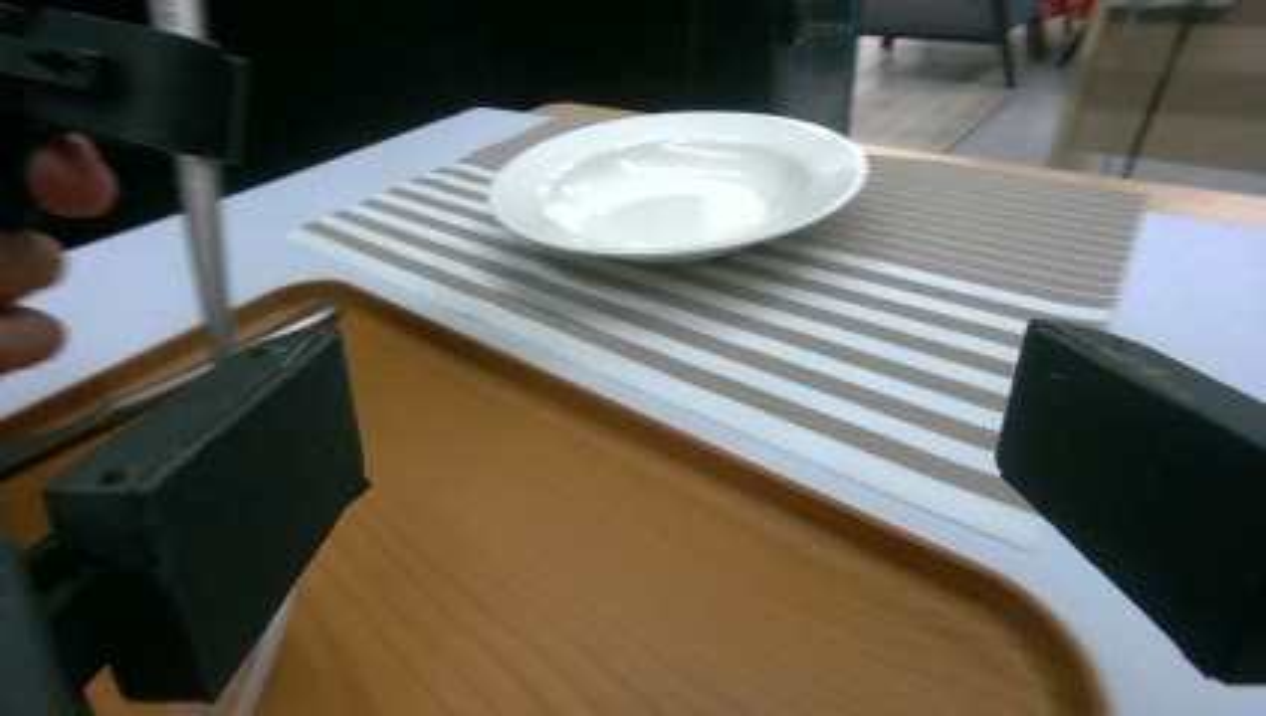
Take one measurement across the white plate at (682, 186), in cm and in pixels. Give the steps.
True size ≈ 20.2 cm
Opposite edges: (494, 187), (861, 187)
Size in the image = 861 − 494 = 367 px
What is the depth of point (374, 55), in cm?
86.2
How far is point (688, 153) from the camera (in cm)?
43.6
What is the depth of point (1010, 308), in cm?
29.5
